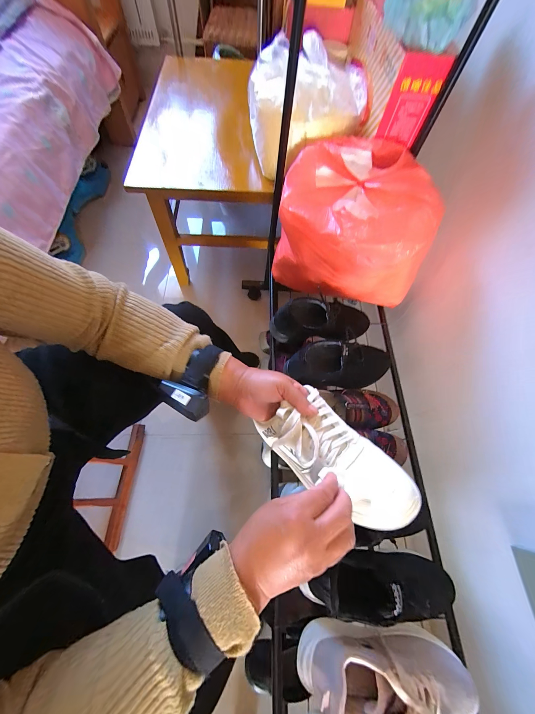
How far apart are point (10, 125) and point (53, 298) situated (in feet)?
2.69

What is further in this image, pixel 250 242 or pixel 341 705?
pixel 250 242

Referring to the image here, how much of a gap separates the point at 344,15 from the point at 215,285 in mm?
763

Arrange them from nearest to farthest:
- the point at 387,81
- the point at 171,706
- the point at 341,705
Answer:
the point at 171,706
the point at 341,705
the point at 387,81

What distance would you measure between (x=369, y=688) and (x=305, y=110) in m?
1.00

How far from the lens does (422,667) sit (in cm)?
35.3

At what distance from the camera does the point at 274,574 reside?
221mm

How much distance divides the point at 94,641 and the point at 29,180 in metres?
1.00

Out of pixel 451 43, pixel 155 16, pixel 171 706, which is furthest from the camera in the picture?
pixel 155 16

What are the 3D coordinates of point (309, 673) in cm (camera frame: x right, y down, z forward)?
(5.9, 44.0, 35.4)

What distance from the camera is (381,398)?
0.54 metres

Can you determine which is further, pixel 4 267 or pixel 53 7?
pixel 53 7

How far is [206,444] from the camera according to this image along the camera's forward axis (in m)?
1.01

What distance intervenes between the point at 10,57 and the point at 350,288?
119.3cm

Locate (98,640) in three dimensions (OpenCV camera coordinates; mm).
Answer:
(-150, 253, 226)

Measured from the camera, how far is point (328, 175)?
521mm

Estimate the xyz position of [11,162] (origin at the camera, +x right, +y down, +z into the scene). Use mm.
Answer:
(-656, -499, 652)

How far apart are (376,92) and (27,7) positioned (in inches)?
46.85

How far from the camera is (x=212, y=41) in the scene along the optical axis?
1.00m

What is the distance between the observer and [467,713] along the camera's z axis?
0.34 meters

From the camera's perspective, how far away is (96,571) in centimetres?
35.9

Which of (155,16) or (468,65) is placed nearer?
(468,65)

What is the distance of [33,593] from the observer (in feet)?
1.06
